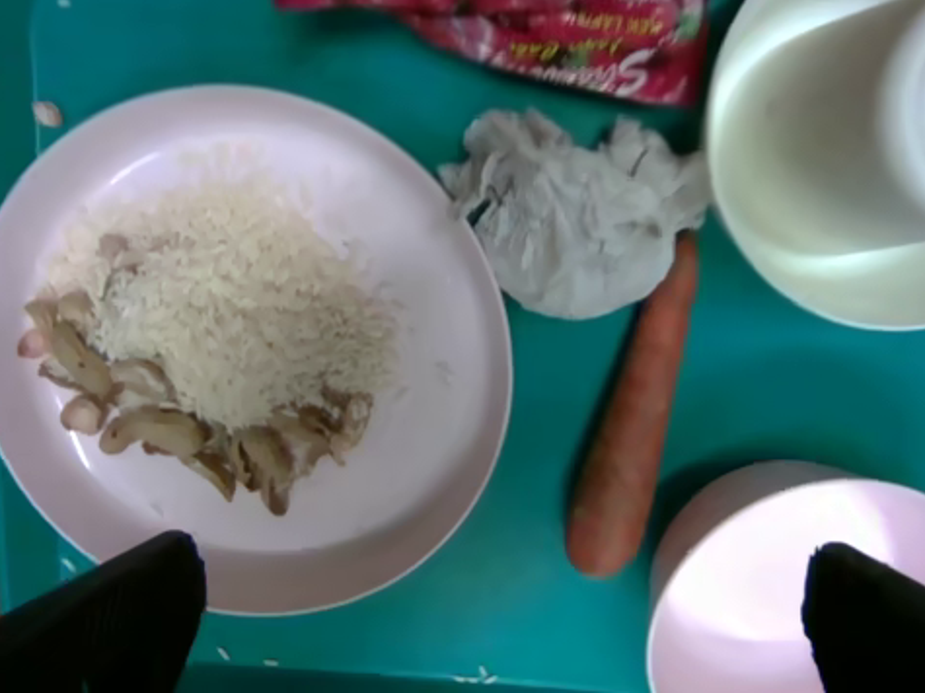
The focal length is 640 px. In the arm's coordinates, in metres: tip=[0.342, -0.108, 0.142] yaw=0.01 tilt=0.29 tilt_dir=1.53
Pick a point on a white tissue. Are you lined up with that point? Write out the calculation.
White tissue: pixel (589, 209)
Where the gripper would land: (499, 384)
Error right in the picture ≈ 0.026 m
Error up in the picture ≈ 0.058 m
Picture right, in the arm's axes = (cos(yaw), sin(yaw)) = (cos(0.01), sin(0.01)) = (1.000, 0.010)
Picture up, in the arm's axes = (-sin(yaw), cos(yaw)) = (-0.010, 1.000)
Move = error right * picture right + error up * picture up = 0.026 * (1.000, 0.010) + 0.058 * (-0.010, 1.000) = (0.025, 0.058) m
Target = tip + move = (0.342, -0.108) + (0.025, 0.058) = (0.367, -0.050) m
Length of the move = sqrt(0.025^2 + 0.058^2) = 0.063 m
Lined up (within 0.02 m)? 0.063 >= 0.02, so no
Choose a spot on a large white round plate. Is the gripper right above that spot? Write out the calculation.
Large white round plate: pixel (380, 507)
Where the gripper would land: (499, 384)
Error right in the picture ≈ -0.045 m
Error up in the picture ≈ -0.053 m
Picture right, in the arm's axes = (cos(yaw), sin(yaw)) = (cos(0.01), sin(0.01)) = (1.000, 0.010)
Picture up, in the arm's axes = (-sin(yaw), cos(yaw)) = (-0.010, 1.000)
Move = error right * picture right + error up * picture up = -0.045 * (1.000, 0.010) + (-0.053) * (-0.010, 1.000) = (-0.044, -0.053) m
Target = tip + move = (0.342, -0.108) + (-0.044, -0.053) = (0.298, -0.161) m
Length of the move = sqrt((-0.044)^2 + (-0.053)^2) = 0.069 m
Lined up (within 0.02 m)? 0.069 >= 0.02, so no
